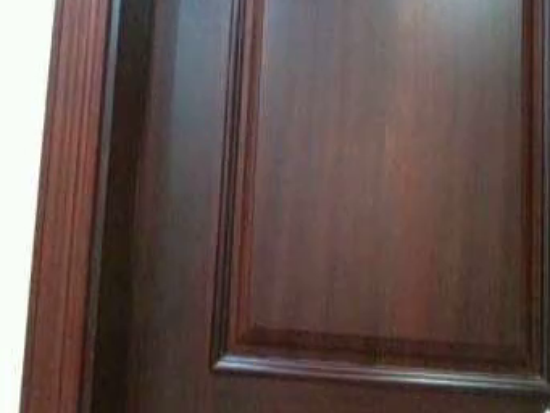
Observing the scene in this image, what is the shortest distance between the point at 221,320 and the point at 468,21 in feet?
1.511

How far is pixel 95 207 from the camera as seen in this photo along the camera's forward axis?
0.622 meters

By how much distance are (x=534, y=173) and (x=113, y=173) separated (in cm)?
54.6

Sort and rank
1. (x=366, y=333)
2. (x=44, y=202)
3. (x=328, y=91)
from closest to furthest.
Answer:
(x=44, y=202) < (x=366, y=333) < (x=328, y=91)

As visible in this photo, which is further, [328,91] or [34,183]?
[328,91]

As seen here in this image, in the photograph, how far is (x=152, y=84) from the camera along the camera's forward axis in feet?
2.466

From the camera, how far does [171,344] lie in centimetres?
68.8

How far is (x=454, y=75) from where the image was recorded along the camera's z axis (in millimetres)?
734

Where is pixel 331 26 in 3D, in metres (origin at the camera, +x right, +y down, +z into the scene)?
(0.080, -0.188, 0.759)

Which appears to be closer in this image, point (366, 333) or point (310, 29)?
point (366, 333)

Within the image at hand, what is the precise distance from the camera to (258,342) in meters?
0.684

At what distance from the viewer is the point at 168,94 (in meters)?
0.750

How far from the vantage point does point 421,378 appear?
662 millimetres

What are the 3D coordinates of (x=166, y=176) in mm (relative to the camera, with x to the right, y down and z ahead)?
(-147, -29, 728)

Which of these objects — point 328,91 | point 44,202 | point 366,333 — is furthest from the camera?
point 328,91

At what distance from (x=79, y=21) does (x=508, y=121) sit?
22.15 inches

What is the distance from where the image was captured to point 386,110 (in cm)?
73.1

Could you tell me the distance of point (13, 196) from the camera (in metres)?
0.656

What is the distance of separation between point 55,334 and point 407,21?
552 millimetres

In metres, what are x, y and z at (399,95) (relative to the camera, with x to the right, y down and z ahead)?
(0.171, -0.113, 0.734)

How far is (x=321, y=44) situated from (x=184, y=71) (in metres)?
0.194

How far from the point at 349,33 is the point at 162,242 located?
0.339 metres

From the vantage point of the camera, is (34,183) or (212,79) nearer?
(34,183)
